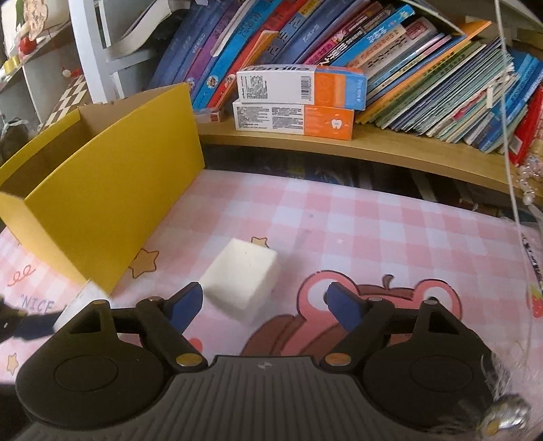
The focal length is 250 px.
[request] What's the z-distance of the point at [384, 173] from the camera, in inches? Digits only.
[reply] 15.9
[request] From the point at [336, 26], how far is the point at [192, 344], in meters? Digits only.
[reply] 0.347
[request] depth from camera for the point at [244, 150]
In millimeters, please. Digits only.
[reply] 352
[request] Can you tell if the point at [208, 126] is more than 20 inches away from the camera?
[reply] no
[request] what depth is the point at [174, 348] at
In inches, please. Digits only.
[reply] 2.4
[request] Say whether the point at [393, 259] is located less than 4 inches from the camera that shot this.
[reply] no
